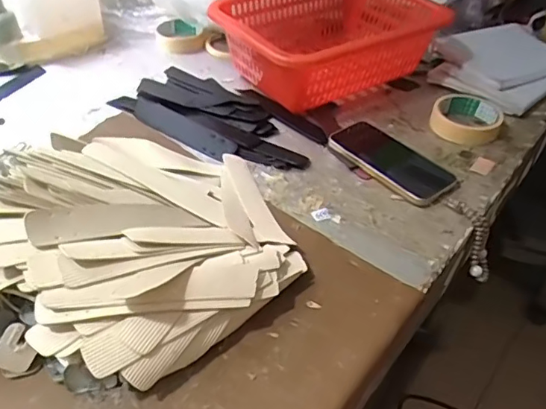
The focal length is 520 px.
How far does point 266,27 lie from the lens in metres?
0.825

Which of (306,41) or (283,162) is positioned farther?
(306,41)

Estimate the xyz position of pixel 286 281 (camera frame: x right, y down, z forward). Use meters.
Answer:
(0.013, 0.072, 0.485)

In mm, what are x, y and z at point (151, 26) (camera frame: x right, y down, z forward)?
(-212, -312, 911)

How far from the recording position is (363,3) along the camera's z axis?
2.837ft

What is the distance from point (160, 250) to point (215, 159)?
8.80 inches

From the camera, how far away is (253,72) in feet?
2.506

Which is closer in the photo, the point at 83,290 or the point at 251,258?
the point at 83,290

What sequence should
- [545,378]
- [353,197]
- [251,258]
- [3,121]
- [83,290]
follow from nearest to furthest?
[83,290]
[251,258]
[353,197]
[3,121]
[545,378]

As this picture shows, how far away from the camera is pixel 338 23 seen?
0.930 metres

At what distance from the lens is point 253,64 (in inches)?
29.40

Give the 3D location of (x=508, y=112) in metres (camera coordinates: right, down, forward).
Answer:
(0.340, -0.133, 0.755)

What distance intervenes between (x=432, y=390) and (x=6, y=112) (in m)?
1.104

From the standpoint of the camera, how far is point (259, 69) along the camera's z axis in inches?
29.02

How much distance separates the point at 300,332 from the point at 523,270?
1121mm

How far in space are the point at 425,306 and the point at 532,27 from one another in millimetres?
678

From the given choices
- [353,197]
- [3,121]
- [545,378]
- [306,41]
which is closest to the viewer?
[353,197]

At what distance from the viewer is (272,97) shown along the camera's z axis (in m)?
0.758

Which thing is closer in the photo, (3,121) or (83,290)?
(83,290)

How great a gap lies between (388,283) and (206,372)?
0.199 metres

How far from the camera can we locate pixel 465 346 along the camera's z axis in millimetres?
1302

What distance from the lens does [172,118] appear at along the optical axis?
0.703 metres

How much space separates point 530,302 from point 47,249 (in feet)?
4.167
